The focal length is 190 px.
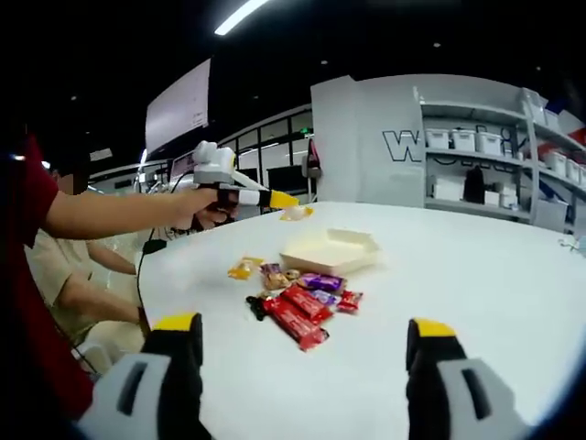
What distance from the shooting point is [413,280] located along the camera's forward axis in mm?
292

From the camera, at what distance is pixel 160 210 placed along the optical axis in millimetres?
243

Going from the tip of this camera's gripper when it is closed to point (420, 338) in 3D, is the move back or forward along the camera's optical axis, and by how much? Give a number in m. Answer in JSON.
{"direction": "back", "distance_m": 0.059}

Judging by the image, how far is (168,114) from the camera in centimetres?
64.7

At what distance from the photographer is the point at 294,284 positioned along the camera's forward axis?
0.294m

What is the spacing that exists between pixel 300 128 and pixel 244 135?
1731mm

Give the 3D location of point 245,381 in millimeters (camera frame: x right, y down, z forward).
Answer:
(-55, 145, 136)

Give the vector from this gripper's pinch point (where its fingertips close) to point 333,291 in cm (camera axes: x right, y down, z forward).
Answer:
(3.5, 3.5, 14.9)

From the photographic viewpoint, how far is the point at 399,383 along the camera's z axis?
0.118m

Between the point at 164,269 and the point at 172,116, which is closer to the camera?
the point at 164,269

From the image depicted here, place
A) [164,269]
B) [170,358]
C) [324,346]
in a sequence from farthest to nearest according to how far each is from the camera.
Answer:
[164,269] > [324,346] > [170,358]

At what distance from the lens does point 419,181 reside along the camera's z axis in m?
0.998

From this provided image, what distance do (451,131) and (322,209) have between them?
72.41 inches

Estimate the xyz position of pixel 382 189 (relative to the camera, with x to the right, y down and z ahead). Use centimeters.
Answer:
(53.1, -28.0, 119.4)

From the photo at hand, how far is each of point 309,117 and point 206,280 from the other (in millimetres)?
3782

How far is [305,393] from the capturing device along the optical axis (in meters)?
0.125

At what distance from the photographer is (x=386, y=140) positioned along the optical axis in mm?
2335

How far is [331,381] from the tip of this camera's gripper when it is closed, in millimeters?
86

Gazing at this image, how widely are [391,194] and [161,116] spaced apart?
1.454 metres

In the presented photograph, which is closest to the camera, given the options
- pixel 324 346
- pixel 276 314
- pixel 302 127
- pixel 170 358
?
pixel 170 358

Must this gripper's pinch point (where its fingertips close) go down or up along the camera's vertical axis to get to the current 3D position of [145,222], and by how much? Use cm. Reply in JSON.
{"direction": "up", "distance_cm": 6.9}

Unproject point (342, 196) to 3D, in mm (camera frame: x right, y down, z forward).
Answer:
(579, -501, 2731)

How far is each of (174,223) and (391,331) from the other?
35.7 centimetres

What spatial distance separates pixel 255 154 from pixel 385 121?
10.117 ft

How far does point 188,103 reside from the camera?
59.3 centimetres

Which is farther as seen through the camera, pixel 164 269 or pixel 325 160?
pixel 325 160

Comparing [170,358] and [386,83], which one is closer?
[170,358]
